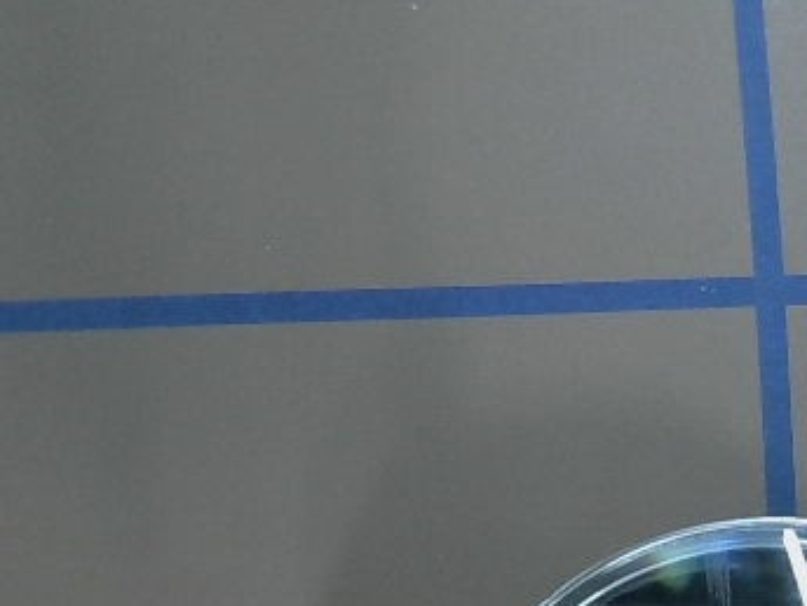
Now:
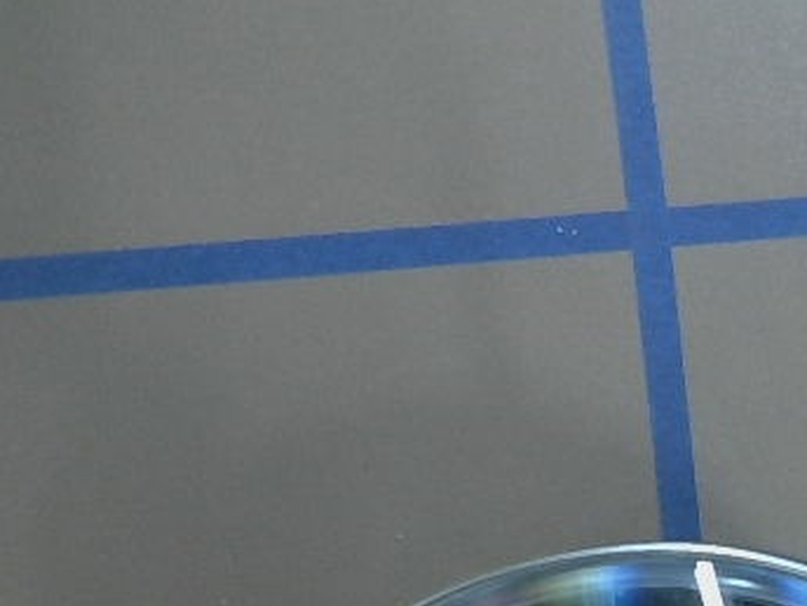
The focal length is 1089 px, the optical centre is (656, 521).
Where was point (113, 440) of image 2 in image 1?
[364, 430]
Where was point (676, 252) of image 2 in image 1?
[789, 310]
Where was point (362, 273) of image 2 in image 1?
[553, 315]
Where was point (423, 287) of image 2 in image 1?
[598, 327]
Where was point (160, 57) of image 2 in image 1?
[414, 147]
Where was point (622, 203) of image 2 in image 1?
[750, 270]
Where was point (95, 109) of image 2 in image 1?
[364, 183]
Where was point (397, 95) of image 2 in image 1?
[587, 182]
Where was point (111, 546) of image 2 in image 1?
[358, 508]
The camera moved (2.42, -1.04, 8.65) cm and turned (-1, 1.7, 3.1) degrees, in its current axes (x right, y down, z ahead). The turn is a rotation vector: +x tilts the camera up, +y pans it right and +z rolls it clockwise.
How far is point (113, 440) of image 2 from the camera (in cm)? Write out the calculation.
Same point in image 1: (364, 430)
Lens distortion: small
Without the rotation = (364, 430) rotated by (1, -1.7, -3.1) degrees = (324, 427)
Disparity in x = 324 - 113 = 211 px
Pixels from centre = 324 - 656 = -332 px
Depth = (focal length * move right - pixels from centre * move ahead) / disparity = (1089 * 2.42 - (-332) * 8.65) / 211 = (2635.38 - (-2871.8)) / 211 = 5507.18 / 211 = 26.1 cm
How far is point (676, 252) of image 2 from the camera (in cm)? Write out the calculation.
Same point in image 1: (789, 310)
Lens distortion: small
Without the rotation = (789, 310) rotated by (1, -1.7, -3.1) degrees = (745, 285)
Disparity in x = 745 - 676 = 69 px
Pixels from centre = 745 - 656 = 89 px
Depth = (focal length * move right - pixels from centre * move ahead) / disparity = (1089 * 2.42 - 89 * 8.65) / 69 = (2635.38 - 769.85) / 69 = 1865.53 / 69 = 27.0 cm
